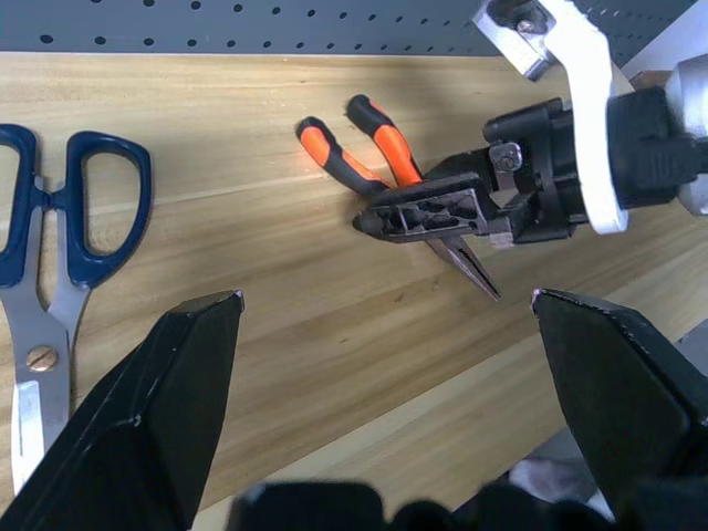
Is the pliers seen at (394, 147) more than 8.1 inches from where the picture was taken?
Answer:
yes
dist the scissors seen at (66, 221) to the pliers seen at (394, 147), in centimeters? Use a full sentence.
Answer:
The distance from the scissors seen at (66, 221) to the pliers seen at (394, 147) is 18.5 centimeters.
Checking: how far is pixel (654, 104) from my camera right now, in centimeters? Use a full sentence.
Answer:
The depth of pixel (654, 104) is 15.2 centimeters.
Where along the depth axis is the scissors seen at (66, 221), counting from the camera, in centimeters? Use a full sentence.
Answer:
The scissors seen at (66, 221) is at a depth of 19.0 centimeters.
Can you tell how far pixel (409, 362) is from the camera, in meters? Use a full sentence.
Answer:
The camera is separated from pixel (409, 362) by 0.234 meters.
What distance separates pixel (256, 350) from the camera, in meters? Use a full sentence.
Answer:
Pixel (256, 350) is at a depth of 0.205 meters.
